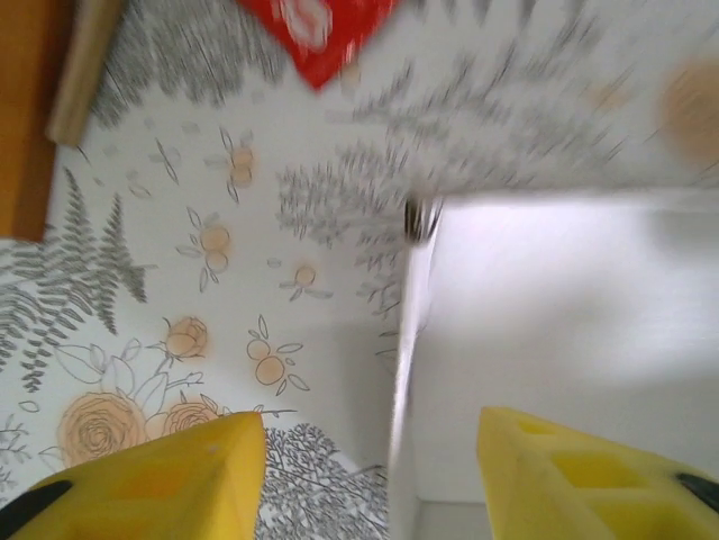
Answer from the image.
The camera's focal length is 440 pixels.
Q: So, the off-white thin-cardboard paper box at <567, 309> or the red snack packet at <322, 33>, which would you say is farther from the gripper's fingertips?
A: The red snack packet
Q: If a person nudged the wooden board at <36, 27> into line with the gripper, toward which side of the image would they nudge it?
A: Right
